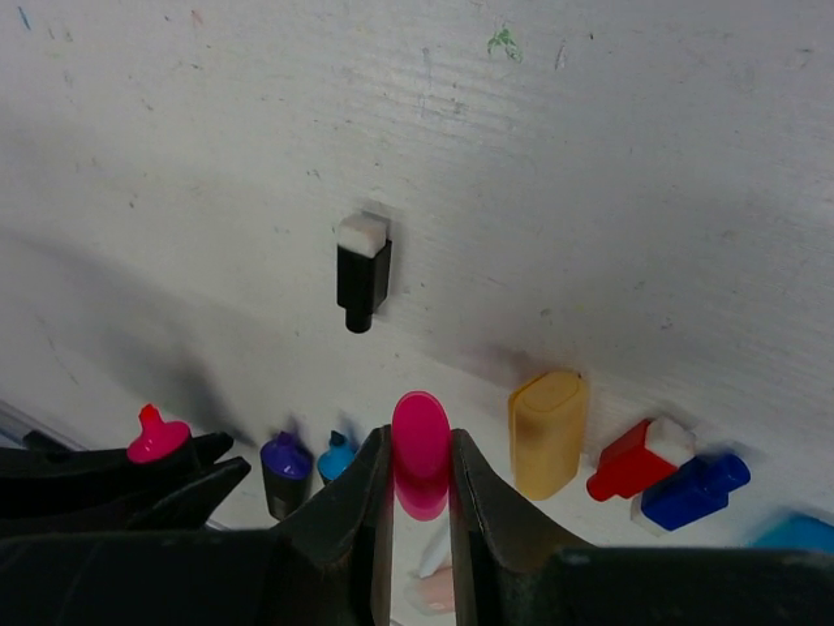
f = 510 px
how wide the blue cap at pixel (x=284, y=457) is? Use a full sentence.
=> The real-world width of the blue cap at pixel (x=284, y=457) is close to 18 mm.
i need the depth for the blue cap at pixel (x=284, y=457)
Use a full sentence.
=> From where the picture was taken, the blue cap at pixel (x=284, y=457) is about 246 mm away.
